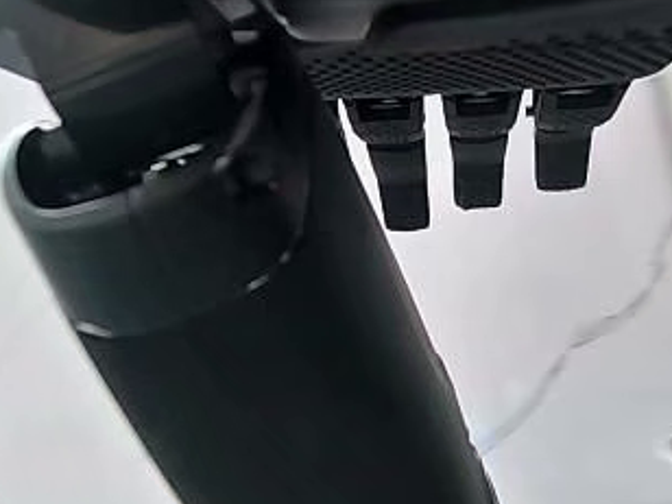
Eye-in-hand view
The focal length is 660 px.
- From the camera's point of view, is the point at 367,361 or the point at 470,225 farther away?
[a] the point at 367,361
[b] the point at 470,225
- [b]
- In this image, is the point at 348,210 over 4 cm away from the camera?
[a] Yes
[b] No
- [a]
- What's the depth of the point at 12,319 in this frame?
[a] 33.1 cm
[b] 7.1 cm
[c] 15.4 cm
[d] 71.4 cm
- [d]
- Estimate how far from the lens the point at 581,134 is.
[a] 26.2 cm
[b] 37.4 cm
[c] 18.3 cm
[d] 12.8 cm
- [d]
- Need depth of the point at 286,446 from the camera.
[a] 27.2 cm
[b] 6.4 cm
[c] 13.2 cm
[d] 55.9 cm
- [b]
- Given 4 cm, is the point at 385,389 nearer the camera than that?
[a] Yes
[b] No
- [b]
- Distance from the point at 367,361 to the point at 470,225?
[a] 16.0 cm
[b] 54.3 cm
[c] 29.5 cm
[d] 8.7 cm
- [b]
